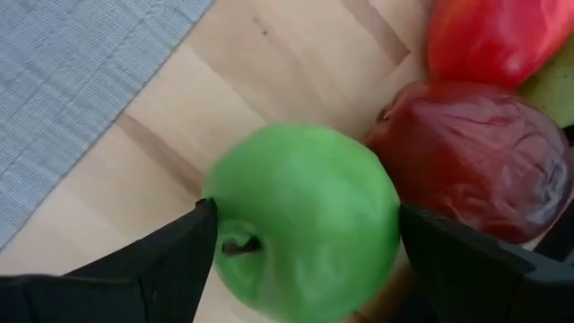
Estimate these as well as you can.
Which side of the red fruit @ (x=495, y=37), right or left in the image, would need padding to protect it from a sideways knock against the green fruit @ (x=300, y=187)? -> left
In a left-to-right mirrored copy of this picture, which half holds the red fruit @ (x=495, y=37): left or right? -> left
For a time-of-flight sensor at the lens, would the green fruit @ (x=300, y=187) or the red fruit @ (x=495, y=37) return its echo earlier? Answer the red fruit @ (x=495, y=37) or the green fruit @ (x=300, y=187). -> the green fruit
